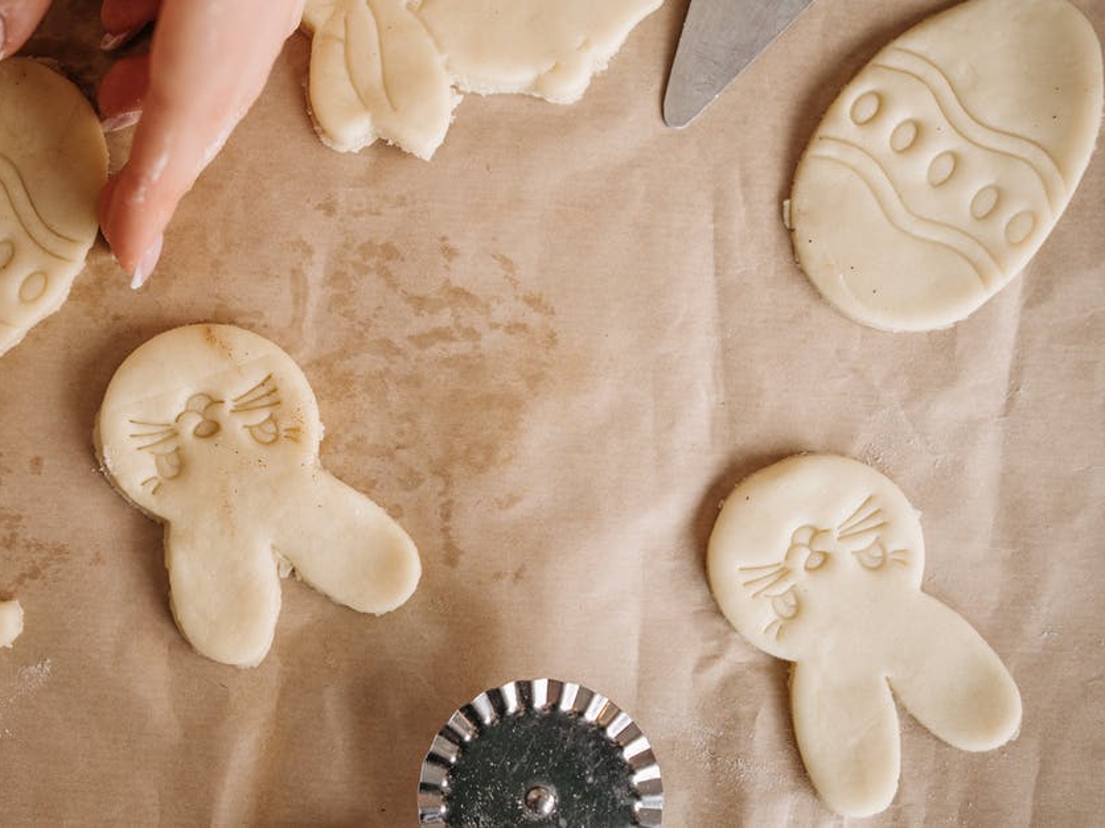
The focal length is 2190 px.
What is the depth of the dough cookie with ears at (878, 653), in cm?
46.0
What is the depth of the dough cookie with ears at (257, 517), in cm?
45.8
